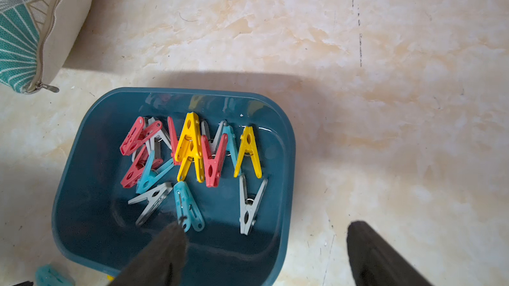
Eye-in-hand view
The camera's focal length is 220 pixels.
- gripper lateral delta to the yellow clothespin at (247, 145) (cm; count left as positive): 2
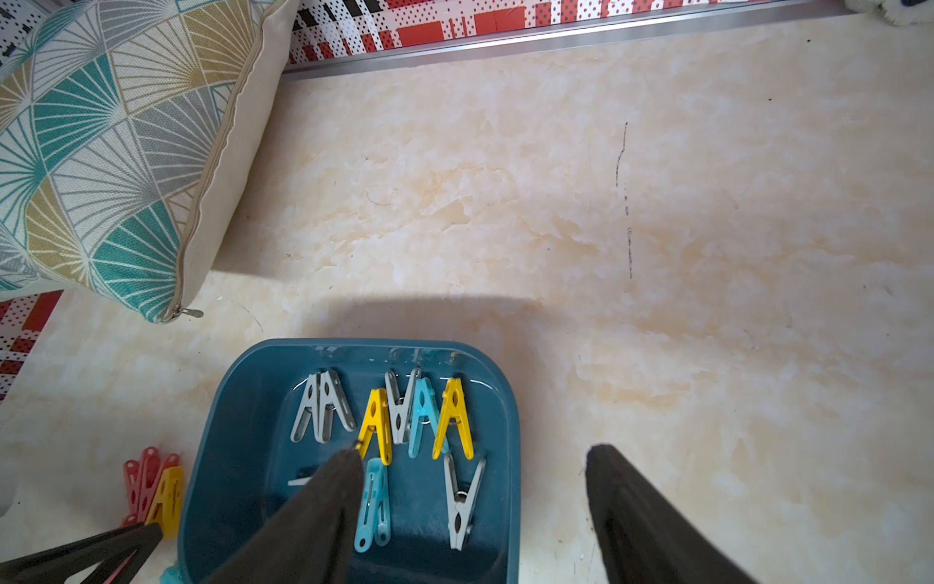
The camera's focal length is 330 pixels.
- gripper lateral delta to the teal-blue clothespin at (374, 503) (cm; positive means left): 7
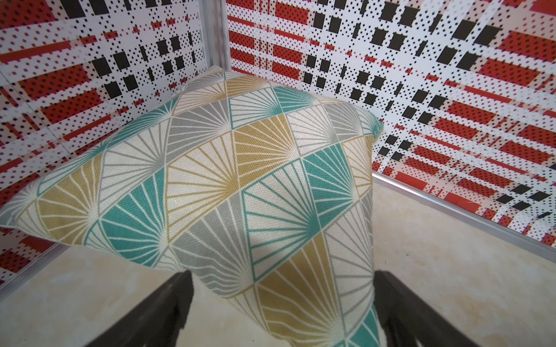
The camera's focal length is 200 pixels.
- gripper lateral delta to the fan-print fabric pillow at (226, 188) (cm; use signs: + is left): 5
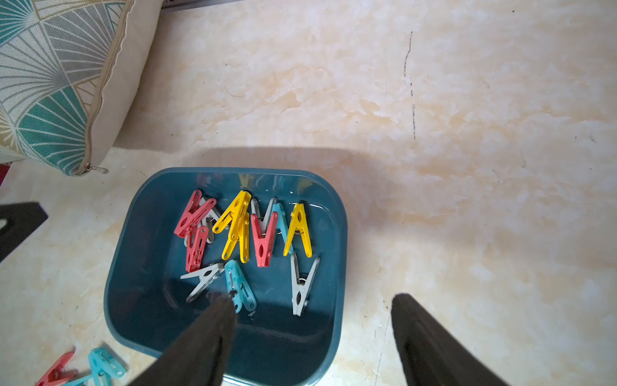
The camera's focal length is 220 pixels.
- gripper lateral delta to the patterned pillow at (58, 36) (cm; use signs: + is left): 30
